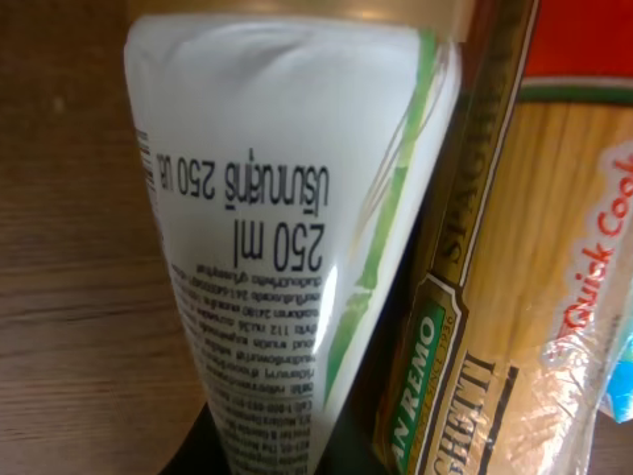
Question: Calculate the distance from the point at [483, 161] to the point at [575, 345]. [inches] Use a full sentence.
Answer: Measured point to point, the point at [483, 161] and the point at [575, 345] are 1.8 inches apart.

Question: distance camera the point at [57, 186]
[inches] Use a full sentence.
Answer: The camera's distance to the point at [57, 186] comes out to 4.9 inches.

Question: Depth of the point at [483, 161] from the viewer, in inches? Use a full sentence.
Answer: Measured from the camera, the point at [483, 161] is 4.0 inches away.

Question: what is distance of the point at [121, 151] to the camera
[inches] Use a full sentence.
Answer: Looking through the camera, the point at [121, 151] is about 5.0 inches away.

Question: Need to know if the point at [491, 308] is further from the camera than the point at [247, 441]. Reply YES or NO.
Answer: YES

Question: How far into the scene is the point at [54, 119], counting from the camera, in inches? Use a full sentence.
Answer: The distance from the camera to the point at [54, 119] is 4.7 inches.

